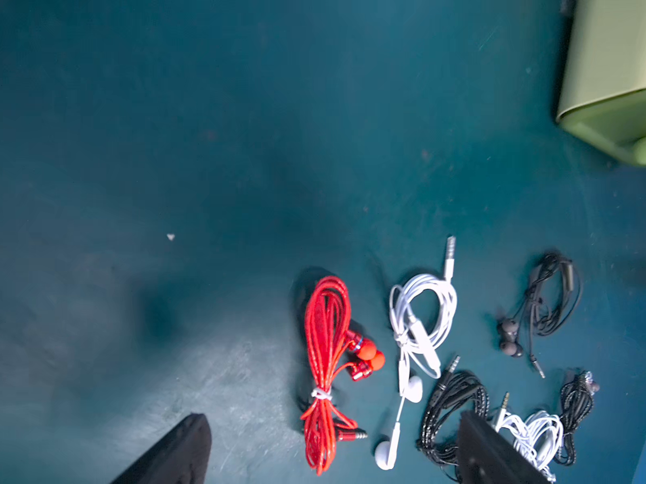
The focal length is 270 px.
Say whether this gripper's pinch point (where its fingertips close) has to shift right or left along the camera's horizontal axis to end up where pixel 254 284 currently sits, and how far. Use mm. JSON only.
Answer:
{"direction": "left", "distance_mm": 38}

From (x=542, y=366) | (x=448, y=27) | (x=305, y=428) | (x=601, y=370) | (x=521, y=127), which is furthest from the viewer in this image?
(x=601, y=370)

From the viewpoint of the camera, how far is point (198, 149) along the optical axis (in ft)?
0.39

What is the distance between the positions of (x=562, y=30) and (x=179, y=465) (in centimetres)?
35.3

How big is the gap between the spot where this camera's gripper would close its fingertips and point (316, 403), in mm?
49

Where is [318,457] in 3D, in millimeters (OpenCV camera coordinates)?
(-2, 102, 131)

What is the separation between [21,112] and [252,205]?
0.260 feet

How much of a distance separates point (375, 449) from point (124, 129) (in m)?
0.22

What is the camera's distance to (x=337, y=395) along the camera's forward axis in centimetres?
16.0

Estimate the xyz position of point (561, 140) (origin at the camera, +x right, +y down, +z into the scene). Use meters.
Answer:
(0.211, -0.083, 0.234)

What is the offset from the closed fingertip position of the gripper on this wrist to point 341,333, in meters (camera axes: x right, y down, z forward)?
(0.006, -0.010, 0.049)

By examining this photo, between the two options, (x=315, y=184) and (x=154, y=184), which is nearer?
(x=154, y=184)

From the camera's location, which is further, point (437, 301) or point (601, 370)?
point (601, 370)

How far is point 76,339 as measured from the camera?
0.11 m

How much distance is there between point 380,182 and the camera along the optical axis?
0.519 feet

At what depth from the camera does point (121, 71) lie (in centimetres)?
10.7

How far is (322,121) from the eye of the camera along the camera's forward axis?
0.14 meters

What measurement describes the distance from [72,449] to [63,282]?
6.5cm

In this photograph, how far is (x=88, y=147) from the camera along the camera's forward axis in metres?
0.10

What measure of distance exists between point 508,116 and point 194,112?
21.2 centimetres

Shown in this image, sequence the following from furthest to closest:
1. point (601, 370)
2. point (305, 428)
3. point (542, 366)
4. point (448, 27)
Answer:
1. point (601, 370)
2. point (542, 366)
3. point (448, 27)
4. point (305, 428)

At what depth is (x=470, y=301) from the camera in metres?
0.20

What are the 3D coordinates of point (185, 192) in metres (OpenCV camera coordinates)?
(-0.058, -0.019, 0.118)

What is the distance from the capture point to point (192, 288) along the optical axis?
12.3 centimetres

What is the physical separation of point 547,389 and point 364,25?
1.186 feet

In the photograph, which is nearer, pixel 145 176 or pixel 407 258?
pixel 145 176

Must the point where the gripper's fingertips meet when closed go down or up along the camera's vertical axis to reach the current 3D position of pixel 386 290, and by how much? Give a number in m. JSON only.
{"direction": "up", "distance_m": 0.027}
